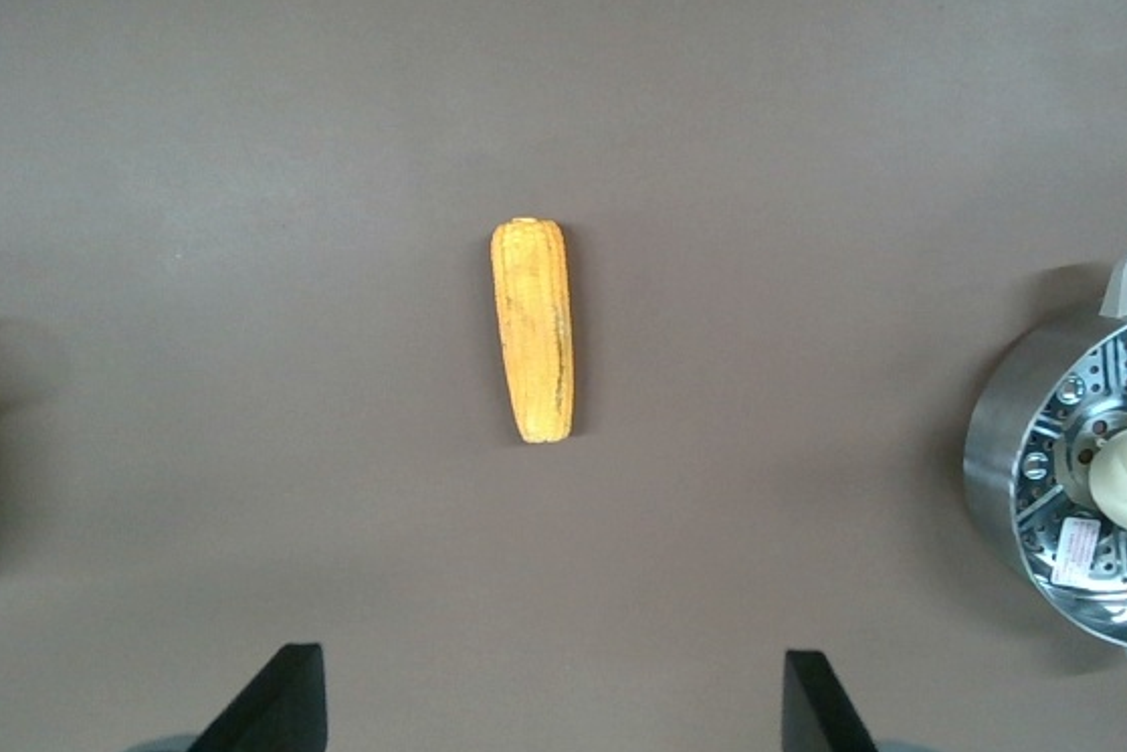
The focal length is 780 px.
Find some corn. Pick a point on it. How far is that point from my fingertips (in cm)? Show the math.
Where the fingertips would meet: at (561, 668), depth ≈ 16.4 cm
Corn: at (530, 257), depth ≈ 51.9 cm
Forward = object depth − fingertip depth = 51.9 − 16.4 = 35.5 cm
Right of the fingertips ≈ -4.4 cm
Down from the fingertips ≈ -14.3 cm
Distance = √(forward² + right² + down²) = √(35.5² + (-4.4)² + (-14.3)²) = 38.5 cm
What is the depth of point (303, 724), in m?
0.141
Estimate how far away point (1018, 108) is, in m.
0.538
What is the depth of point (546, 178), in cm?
55.0
